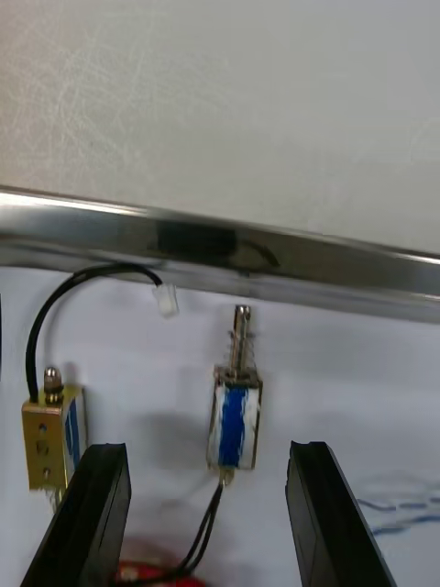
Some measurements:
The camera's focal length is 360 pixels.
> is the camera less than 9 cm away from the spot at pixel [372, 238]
no
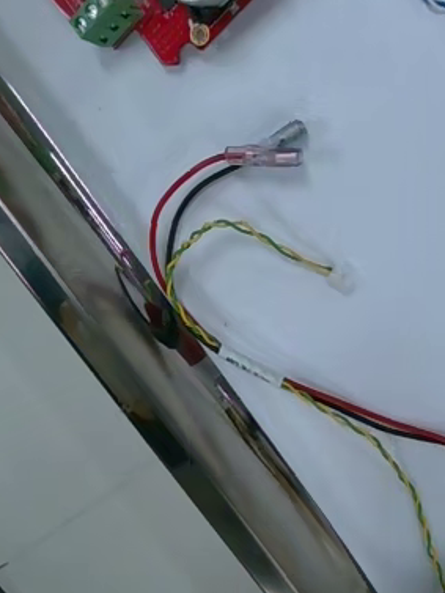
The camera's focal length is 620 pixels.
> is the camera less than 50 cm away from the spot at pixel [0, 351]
yes
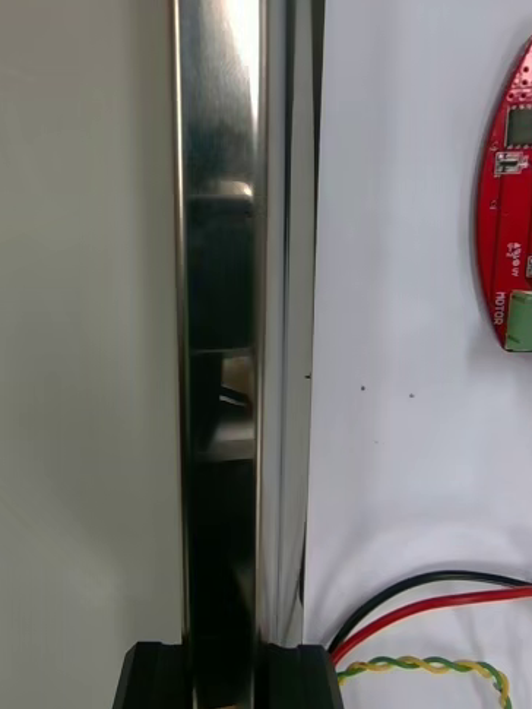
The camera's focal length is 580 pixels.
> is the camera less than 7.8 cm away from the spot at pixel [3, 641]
no
